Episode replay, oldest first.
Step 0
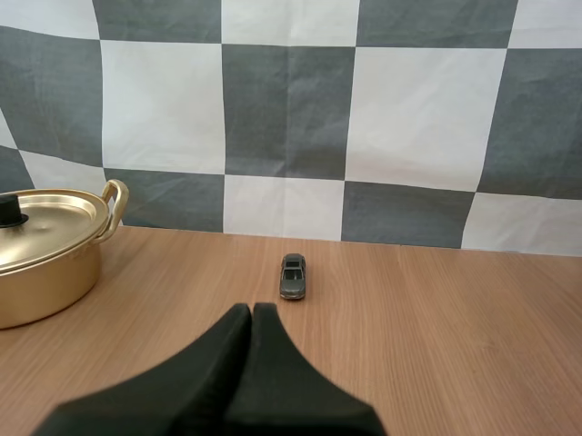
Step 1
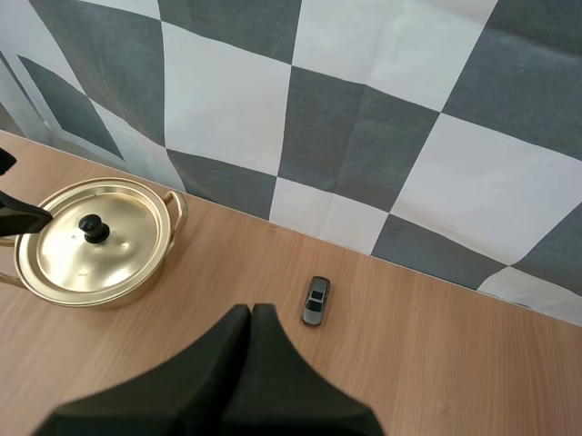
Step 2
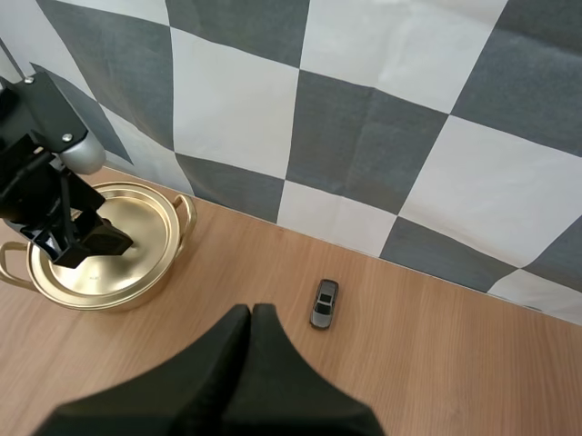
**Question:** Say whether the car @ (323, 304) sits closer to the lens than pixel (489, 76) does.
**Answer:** no

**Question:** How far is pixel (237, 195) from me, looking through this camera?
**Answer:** It's about 51.9 centimetres away.

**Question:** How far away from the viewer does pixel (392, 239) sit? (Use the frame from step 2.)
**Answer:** It's roughly 48.8 centimetres from the lens.

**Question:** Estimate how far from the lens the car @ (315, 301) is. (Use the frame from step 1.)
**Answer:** I'd say 44.6 centimetres.

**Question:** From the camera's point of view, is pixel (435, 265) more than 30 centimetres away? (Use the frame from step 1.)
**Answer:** yes

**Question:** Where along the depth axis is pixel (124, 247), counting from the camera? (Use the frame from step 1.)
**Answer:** Around 41.0 centimetres.

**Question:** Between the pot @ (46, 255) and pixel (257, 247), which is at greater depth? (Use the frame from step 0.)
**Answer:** That's pixel (257, 247).

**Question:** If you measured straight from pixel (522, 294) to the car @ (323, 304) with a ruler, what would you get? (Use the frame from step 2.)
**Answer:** Roughly 27.1 centimetres in a straight line.

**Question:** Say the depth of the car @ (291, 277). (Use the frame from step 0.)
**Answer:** It's roughly 36.3 centimetres from the lens.

